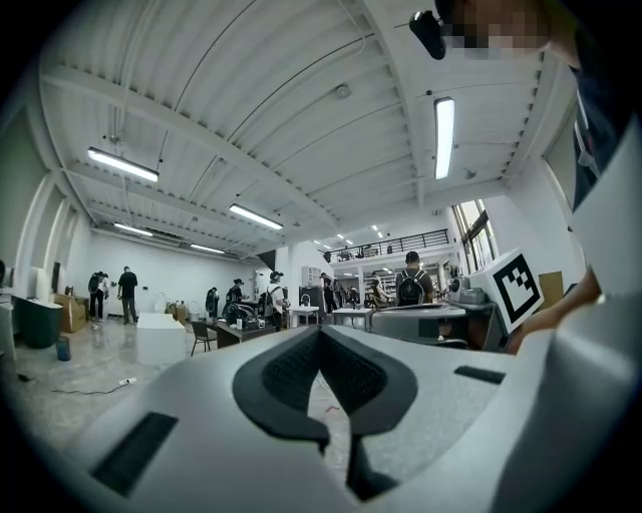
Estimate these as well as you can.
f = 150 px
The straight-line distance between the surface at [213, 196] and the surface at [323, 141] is 7 feet.
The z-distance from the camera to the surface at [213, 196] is 8 feet.
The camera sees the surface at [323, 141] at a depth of 5 feet.
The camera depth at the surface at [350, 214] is 12 feet.
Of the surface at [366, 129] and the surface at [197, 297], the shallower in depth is the surface at [366, 129].
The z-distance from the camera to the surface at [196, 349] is 7 feet.
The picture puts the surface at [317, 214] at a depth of 10 feet.
